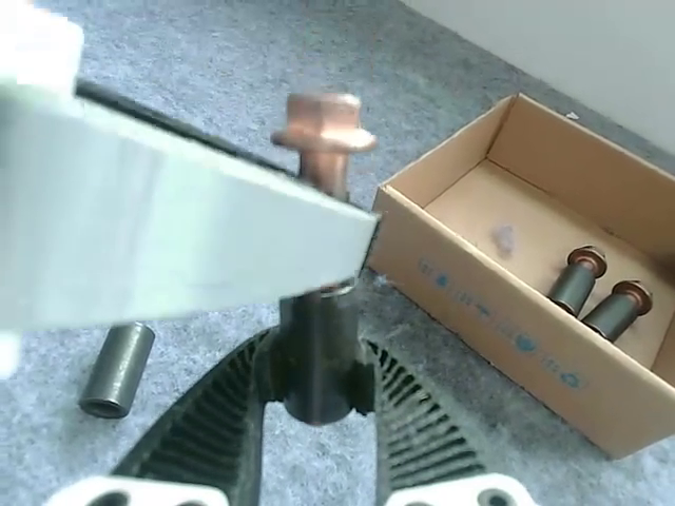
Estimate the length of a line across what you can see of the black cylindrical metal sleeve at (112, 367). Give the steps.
Physical size ≈ 1.7 cm
Edges: (96, 361), (140, 378)
Size in the image = √((140 - 96)² + (378 - 361)²) = 47 px
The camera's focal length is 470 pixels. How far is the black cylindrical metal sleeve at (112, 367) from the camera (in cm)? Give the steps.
Depth = focal length · physical size / size in the image = 470 · 1.7 / 47 = 17.0 cm
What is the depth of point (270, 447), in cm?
18.6
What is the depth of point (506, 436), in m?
0.206
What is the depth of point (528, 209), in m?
0.309
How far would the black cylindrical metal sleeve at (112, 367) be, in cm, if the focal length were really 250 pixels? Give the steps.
Depth = focal length · physical size / size in the image = 250 · 1.7 / 47 = 9.0 cm
